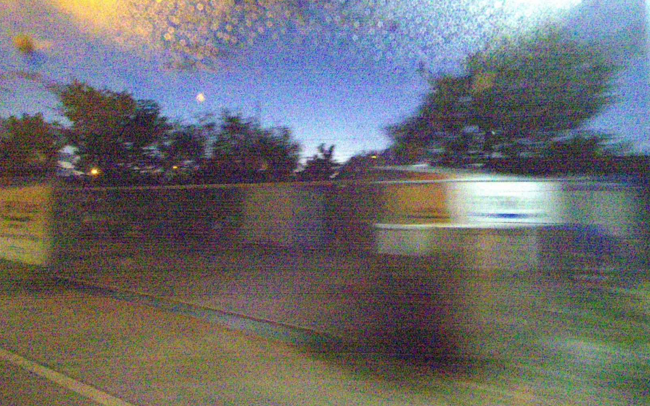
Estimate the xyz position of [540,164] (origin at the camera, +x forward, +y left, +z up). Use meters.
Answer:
(15.21, -8.30, 1.42)

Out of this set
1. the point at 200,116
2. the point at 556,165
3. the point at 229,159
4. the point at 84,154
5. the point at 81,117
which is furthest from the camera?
the point at 81,117

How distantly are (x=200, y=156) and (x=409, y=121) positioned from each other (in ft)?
47.0

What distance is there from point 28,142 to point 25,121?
8.61ft

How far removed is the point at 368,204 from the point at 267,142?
57.8ft

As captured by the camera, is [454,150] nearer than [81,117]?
Yes

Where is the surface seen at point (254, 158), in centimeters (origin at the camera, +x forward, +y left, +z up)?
(2168, 384, 237)

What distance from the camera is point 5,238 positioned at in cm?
942

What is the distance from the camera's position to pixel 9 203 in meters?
9.59

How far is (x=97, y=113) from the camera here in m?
24.2

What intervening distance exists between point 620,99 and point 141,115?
1105 inches

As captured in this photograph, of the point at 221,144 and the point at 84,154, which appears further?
the point at 84,154

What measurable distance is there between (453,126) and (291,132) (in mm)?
8891

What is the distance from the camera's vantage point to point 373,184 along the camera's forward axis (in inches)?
164

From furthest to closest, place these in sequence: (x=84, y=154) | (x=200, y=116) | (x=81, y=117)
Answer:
1. (x=81, y=117)
2. (x=84, y=154)
3. (x=200, y=116)

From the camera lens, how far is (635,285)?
24.8 feet

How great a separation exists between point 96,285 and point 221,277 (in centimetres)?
249

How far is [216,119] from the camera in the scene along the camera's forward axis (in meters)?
26.3

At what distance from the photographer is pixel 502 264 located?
383 cm

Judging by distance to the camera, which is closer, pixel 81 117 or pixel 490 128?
pixel 490 128

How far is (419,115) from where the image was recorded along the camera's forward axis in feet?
51.8

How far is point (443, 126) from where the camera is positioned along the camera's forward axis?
1526 centimetres

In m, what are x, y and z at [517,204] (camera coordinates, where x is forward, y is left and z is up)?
(6.35, -3.09, -0.01)
